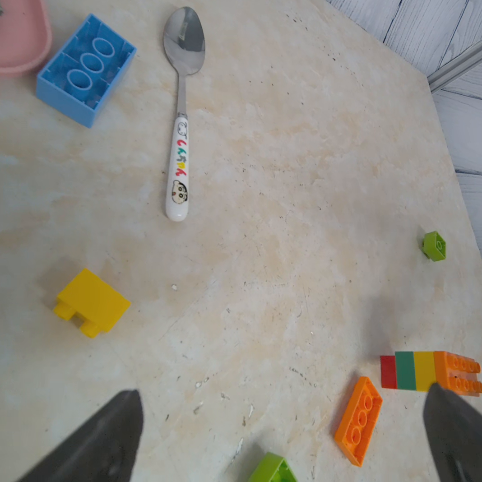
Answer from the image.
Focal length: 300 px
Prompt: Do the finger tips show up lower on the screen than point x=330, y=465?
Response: no

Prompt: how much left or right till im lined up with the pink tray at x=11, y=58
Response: 16.0 centimetres left

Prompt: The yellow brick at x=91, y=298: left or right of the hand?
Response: left

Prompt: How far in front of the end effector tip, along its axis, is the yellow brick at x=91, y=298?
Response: approximately 7.1 centimetres

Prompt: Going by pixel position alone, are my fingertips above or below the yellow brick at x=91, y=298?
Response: below

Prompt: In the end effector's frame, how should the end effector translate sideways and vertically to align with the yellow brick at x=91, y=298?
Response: 10.3 centimetres left, then 2.1 centimetres down

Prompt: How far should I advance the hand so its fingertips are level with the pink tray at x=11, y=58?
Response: approximately 14.4 centimetres

